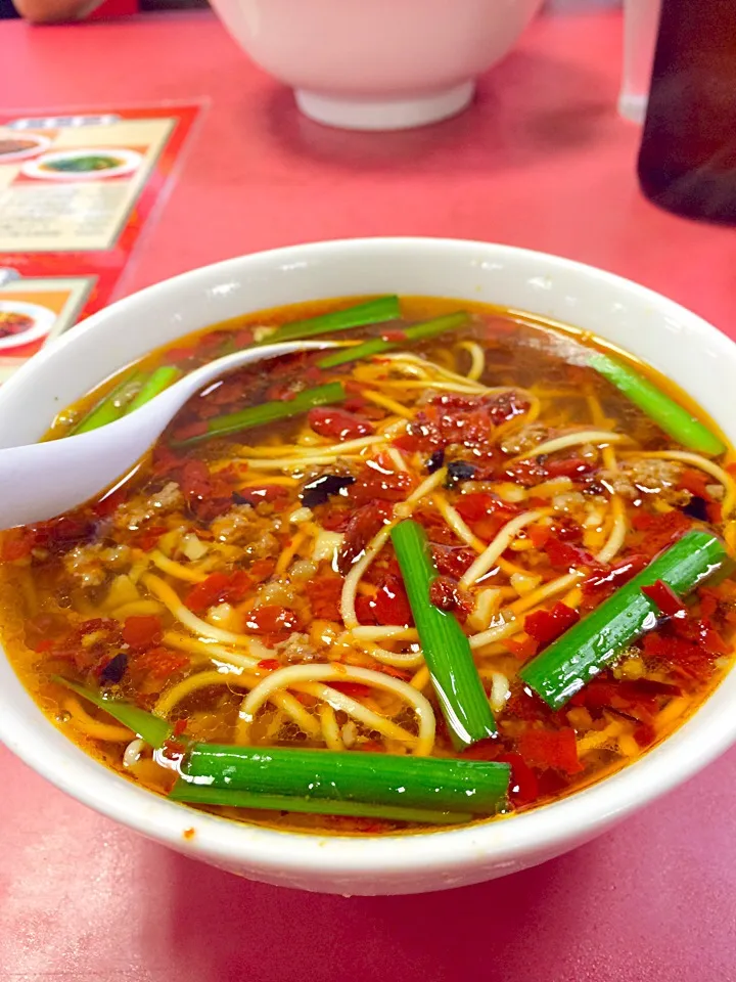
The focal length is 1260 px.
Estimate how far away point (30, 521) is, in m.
0.289
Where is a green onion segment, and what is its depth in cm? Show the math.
Pixel: (342, 780)
Opposite edges: (183, 771), (505, 790)
Span in pixels = √((505 − 183)² + (790 − 771)²) = 323 px
Real span ≈ 6.0 cm
Distance from the camera = focal length × real span ÷ span in pixels = 1260 × 6.0 ÷ 323 = 23.4 cm
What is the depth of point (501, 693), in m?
0.256
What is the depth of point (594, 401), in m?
0.327
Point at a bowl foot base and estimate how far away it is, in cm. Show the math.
Pixel: (384, 108)
Opposite edges: (305, 113), (470, 100)
Span in pixels = √((470 − 305)² + (113 − 100)²) = 166 px
Real span ≈ 7.1 cm
Distance from the camera = focal length × real span ÷ span in pixels = 1260 × 7.1 ÷ 166 = 53.9 cm
